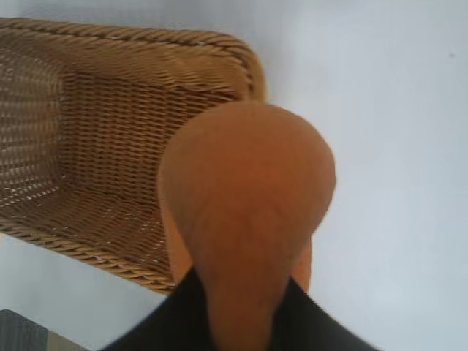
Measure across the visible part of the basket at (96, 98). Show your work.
True size ≈ 18.7 cm
Opposite edges: (117, 274), (134, 28)
Size in pixels = √((134 − 117)² + (274 − 28)²) = 247 px
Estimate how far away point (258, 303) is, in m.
0.081
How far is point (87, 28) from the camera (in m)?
0.286
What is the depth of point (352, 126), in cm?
30.9
